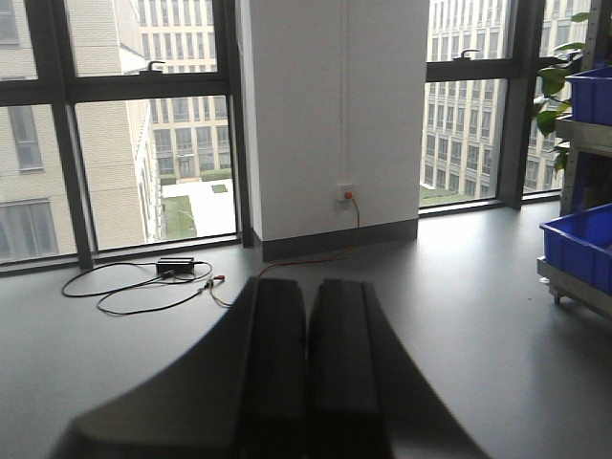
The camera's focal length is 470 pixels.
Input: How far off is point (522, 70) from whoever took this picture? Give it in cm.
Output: Roughly 268.9 centimeters
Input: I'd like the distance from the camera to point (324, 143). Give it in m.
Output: Roughly 2.293 meters
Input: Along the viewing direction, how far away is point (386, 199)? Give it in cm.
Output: Roughly 247.3 centimeters
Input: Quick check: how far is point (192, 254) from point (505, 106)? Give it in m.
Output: Roughly 2.012 meters
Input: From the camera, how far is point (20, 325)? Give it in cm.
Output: Roughly 182.7 centimeters
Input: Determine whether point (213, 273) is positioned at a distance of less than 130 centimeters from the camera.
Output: No
